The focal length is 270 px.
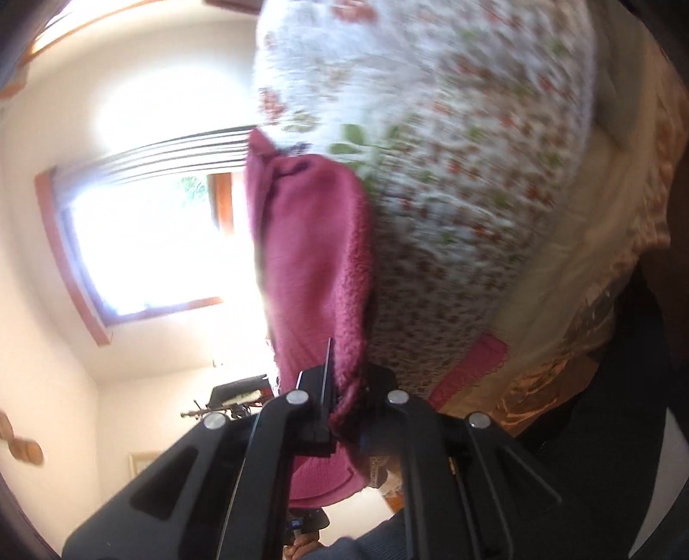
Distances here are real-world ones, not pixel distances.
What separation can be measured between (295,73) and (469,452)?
51.0cm

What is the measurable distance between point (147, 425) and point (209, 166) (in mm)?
2848

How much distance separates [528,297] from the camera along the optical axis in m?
0.26

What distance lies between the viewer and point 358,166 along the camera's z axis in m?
0.26

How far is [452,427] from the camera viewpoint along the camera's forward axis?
6.8cm

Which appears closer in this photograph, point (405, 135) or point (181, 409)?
point (405, 135)

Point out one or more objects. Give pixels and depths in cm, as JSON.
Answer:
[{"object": "quilt", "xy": [474, 172], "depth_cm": 19.5}]

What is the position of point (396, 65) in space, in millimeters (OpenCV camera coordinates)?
(47, -202, 181)

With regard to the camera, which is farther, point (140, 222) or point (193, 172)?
point (140, 222)

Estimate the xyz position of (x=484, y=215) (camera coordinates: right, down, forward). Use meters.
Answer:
(0.123, -0.060, 0.208)

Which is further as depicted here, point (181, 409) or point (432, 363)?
point (181, 409)

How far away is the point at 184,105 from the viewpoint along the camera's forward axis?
135.8 centimetres

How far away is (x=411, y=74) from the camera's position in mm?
179

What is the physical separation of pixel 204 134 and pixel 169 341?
91.77 inches

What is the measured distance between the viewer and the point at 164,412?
2.26 m

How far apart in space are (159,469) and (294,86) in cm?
50.6

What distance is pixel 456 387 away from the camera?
0.41 metres

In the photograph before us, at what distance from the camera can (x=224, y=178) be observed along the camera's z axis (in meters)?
1.96
